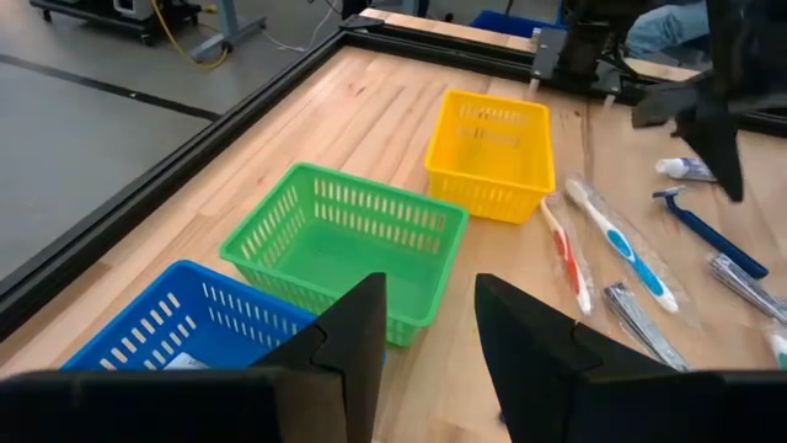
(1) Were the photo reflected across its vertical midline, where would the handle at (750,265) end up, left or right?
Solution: left
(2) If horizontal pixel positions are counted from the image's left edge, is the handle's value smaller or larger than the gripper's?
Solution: larger
